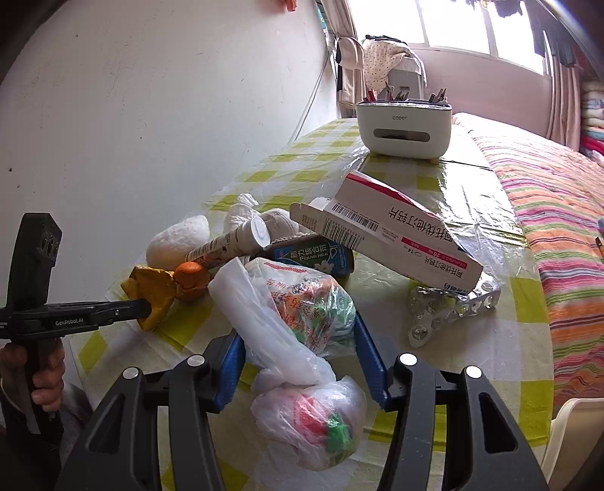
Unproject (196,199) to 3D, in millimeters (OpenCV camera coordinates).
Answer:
(-325, -179, 651)

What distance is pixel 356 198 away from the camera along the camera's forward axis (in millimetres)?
175

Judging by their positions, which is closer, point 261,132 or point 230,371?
point 230,371

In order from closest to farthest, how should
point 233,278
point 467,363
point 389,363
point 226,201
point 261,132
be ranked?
point 389,363
point 233,278
point 467,363
point 226,201
point 261,132

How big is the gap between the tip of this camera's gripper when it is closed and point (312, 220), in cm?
8.4

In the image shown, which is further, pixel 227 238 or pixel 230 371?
pixel 227 238

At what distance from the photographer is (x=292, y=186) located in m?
0.40

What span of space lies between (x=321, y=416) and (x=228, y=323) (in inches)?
6.01

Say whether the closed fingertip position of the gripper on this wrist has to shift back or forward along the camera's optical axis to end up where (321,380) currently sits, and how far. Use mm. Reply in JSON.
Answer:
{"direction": "back", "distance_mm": 47}

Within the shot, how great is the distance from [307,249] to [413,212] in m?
0.09

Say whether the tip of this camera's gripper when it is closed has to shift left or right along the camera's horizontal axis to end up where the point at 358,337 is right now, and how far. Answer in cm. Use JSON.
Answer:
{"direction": "right", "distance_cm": 2.6}

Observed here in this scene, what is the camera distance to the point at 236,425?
0.13m

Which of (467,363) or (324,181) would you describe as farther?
(324,181)

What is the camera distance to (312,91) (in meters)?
1.06

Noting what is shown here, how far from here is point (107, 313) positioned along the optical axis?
144 millimetres

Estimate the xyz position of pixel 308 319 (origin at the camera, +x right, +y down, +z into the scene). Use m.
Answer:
(0.003, 0.028, 0.102)

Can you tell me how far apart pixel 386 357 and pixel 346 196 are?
0.13 metres

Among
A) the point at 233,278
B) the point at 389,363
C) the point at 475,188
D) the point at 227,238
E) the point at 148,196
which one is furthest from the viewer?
the point at 148,196

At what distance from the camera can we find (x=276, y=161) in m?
0.54

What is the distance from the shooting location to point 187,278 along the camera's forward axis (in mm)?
215

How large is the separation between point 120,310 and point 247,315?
16.2cm

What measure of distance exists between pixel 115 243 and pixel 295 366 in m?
0.60

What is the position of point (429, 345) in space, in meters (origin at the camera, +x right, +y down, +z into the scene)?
(0.096, 0.067, 0.146)

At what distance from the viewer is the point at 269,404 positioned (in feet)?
0.24

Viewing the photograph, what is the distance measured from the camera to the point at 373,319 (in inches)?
6.95

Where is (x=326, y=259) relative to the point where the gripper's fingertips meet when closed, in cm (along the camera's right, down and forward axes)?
(1.9, -3.4, 6.4)

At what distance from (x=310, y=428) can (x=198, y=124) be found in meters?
0.76
